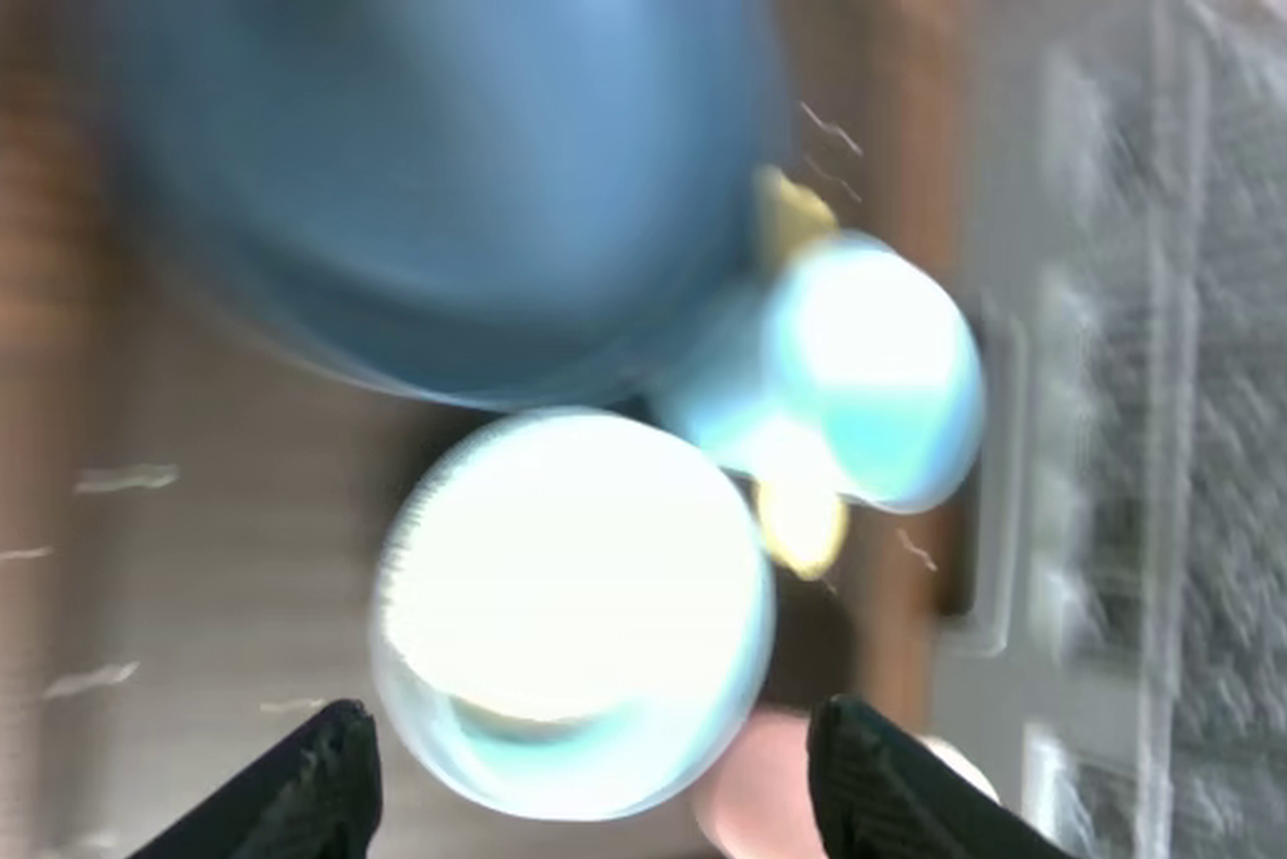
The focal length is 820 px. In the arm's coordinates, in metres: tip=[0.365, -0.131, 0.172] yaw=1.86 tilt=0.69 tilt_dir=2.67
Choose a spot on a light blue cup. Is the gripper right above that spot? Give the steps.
Light blue cup: at (867, 376)
Spot straight below the gripper: (296, 572)
Gap right in the picture ≈ 0.169 m
Gap up in the picture ≈ 0.064 m
Picture right, in the arm's axes = (cos(yaw), sin(yaw)) = (cos(1.86), sin(1.86)) = (-0.285, 0.958)
Picture up, in the arm's axes = (-sin(yaw), cos(yaw)) = (-0.958, -0.285)
Move = gap right * picture right + gap up * picture up = 0.169 * (-0.285, 0.958) + 0.064 * (-0.958, -0.285) = (-0.109, 0.144) m
Target = tip + move = (0.365, -0.131) + (-0.109, 0.144) = (0.256, 0.013) m
Length of the move = sqrt((-0.109)^2 + 0.144^2) = 0.181 m
Lined up (within 0.02 m)? 0.181 >= 0.02, so no
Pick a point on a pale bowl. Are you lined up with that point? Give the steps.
Pale bowl: at (569, 614)
Spot straight below the gripper: (296, 572)
Gap right in the picture ≈ 0.090 m
Gap up in the picture ≈ -0.017 m
Picture right, in the arm's axes = (cos(yaw), sin(yaw)) = (cos(1.86), sin(1.86)) = (-0.285, 0.958)
Picture up, in the arm's axes = (-sin(yaw), cos(yaw)) = (-0.958, -0.285)
Move = gap right * picture right + gap up * picture up = 0.090 * (-0.285, 0.958) + (-0.017) * (-0.958, -0.285) = (-0.009, 0.091) m
Target = tip + move = (0.365, -0.131) + (-0.009, 0.091) = (0.356, -0.040) m
Length of the move = sqrt((-0.009)^2 + 0.091^2) = 0.091 m
Lined up (within 0.02 m)? 0.091 >= 0.02, so no
